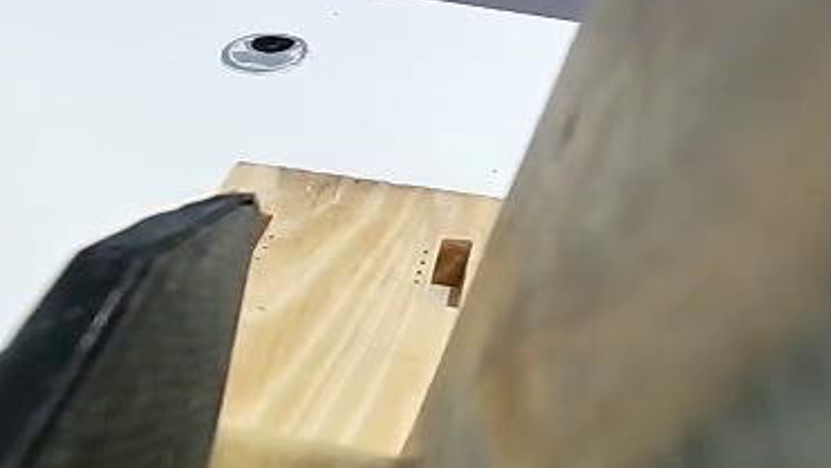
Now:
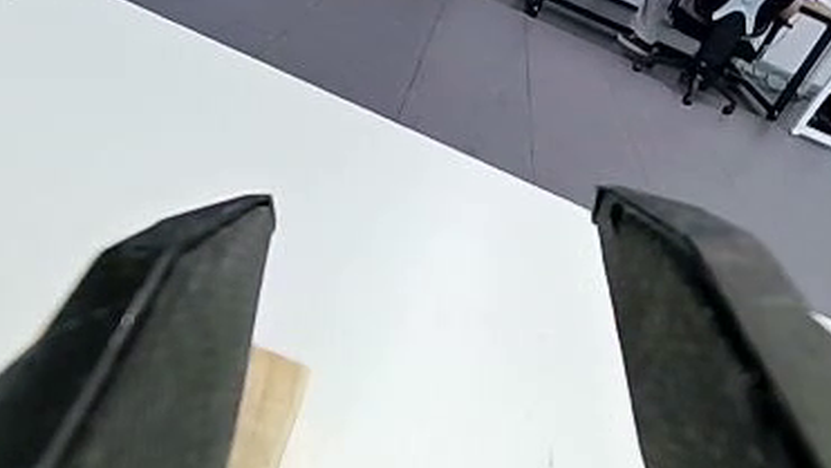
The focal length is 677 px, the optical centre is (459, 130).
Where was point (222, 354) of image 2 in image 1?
on the gripper
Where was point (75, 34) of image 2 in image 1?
[389, 30]
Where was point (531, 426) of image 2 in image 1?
out of view
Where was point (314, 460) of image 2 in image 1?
hidden
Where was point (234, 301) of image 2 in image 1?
on the gripper
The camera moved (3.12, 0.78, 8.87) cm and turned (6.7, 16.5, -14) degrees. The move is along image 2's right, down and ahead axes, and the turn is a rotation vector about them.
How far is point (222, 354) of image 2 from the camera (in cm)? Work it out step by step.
In image 1: it moves with the camera, so can't triangulate
Depth ≈ 8.2 cm
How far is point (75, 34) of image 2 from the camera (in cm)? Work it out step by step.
In image 1: (389, 30)
Lens distortion: small
Corrected for the turn = (389, 30) rotated by (-6.7, -16.5, 14) degrees = (203, 66)
Shift in x = 203 - 75 = 128 px
Pixels from centre = 203 - 459 = -256 px
Depth = (focal length · move right - pixels from centre · move ahead) / shift = (677 · 3.12 - (-256) · 8.87) / 128 = (2112.24 - (-2270.72)) / 128 = 4382.96 / 128 = 34.2 cm
